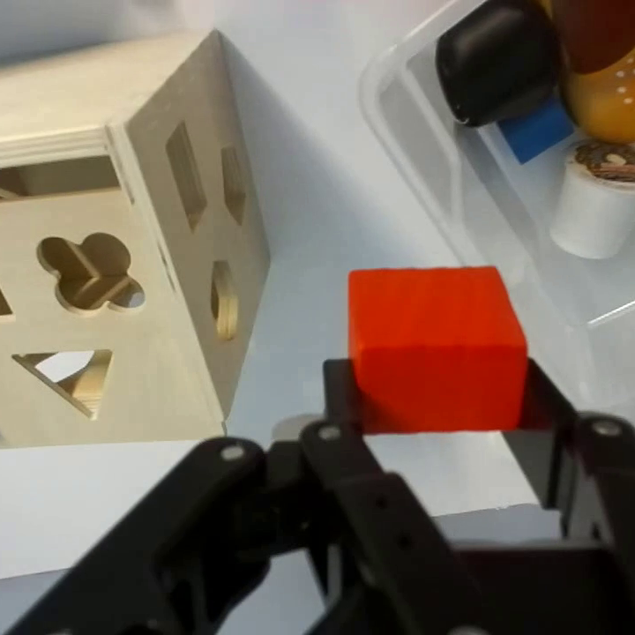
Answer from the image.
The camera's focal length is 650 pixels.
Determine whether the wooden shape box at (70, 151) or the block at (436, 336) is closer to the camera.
The block.
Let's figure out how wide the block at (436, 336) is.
4.0cm.
